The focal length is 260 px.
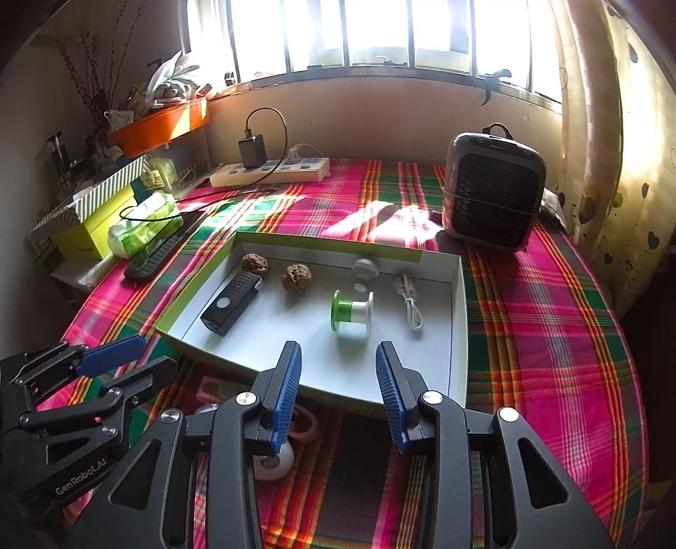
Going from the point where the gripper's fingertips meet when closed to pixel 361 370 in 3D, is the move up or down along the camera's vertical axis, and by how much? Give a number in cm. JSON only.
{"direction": "down", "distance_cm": 2.9}

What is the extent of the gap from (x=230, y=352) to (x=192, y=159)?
22.59 inches

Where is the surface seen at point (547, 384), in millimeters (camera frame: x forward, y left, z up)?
(154, -179, -86)

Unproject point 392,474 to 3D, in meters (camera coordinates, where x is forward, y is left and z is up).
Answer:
(0.132, -0.036, -0.123)

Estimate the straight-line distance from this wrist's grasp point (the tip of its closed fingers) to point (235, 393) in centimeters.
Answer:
8.6

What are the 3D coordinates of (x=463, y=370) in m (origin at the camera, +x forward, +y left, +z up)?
(0.147, -0.082, -0.056)

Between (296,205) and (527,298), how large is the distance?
0.338m

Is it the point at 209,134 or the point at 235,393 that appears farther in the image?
the point at 209,134

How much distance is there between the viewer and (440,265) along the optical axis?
232 mm

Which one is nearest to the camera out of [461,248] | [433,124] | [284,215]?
[461,248]

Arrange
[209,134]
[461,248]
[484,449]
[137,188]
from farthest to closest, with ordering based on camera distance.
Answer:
[209,134] → [137,188] → [461,248] → [484,449]

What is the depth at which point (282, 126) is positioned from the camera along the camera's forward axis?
53.5cm

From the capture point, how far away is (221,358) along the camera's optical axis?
16.1 centimetres

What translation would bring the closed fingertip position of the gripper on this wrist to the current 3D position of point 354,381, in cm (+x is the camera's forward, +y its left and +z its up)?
(5.2, -1.3, -3.6)

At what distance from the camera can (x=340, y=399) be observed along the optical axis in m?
0.145

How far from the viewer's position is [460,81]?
37.5 centimetres

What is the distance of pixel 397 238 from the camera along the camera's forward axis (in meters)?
0.305

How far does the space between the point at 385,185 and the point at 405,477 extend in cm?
41.7

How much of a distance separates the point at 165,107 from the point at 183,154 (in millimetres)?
149

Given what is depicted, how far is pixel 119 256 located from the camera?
0.338 metres

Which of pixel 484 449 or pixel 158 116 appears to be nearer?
pixel 484 449

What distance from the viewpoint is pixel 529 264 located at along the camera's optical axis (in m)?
0.259

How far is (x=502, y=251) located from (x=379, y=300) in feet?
0.599

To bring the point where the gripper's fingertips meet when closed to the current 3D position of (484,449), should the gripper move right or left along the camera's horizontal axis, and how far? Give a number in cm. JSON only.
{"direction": "right", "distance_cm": 4.7}

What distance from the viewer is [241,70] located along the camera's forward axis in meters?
0.459

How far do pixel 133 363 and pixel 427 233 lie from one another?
1.217 feet

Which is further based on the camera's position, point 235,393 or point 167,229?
point 167,229
